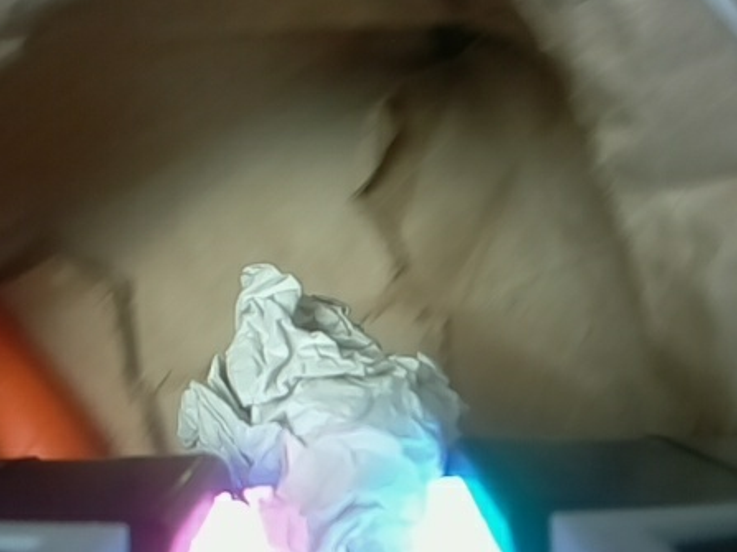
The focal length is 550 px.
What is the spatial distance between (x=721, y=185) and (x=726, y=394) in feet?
0.092

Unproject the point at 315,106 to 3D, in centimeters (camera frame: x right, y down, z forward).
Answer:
(-1.8, -5.8, 18.7)

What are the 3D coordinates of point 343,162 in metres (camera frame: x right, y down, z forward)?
(-0.008, -0.039, 0.188)

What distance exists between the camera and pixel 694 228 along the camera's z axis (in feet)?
0.247

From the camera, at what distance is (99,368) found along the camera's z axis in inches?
7.42

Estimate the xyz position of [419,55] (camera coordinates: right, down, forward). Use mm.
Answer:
(17, -71, 178)

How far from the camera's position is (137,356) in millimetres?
190

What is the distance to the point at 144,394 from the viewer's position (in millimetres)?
187

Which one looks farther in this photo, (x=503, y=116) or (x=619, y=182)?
(x=503, y=116)

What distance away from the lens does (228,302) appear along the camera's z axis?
0.620ft

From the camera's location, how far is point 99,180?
0.187 meters

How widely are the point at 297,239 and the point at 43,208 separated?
9.4 centimetres

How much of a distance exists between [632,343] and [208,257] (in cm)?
14.2

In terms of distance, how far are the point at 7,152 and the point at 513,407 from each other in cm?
18.1

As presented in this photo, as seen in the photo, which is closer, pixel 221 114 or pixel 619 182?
pixel 619 182

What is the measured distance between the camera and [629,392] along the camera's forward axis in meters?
0.172

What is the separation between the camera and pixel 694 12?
0.069 meters

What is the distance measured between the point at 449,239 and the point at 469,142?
1.20 inches

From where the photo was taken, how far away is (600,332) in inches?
6.77

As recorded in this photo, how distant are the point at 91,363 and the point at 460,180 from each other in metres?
0.144

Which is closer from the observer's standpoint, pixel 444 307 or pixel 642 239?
pixel 642 239
